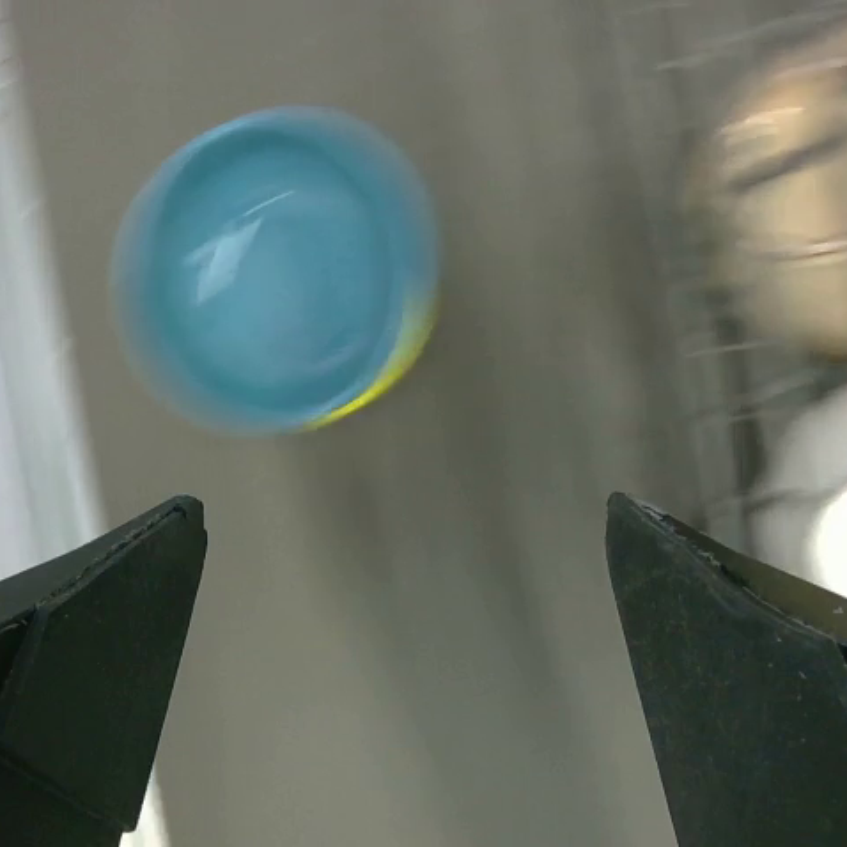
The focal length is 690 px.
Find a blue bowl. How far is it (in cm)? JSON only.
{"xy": [275, 266], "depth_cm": 29.4}
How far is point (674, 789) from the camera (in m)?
0.111
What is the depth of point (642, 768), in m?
0.304
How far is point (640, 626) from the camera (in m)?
0.127
